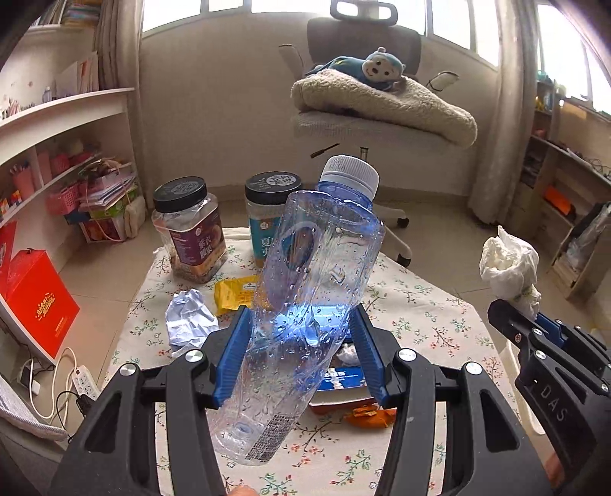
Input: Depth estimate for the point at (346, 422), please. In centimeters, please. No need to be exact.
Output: Approximately 22 centimeters.
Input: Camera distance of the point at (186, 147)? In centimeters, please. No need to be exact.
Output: Approximately 106 centimeters.
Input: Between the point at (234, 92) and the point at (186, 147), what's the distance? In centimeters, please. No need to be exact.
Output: Approximately 38 centimeters.
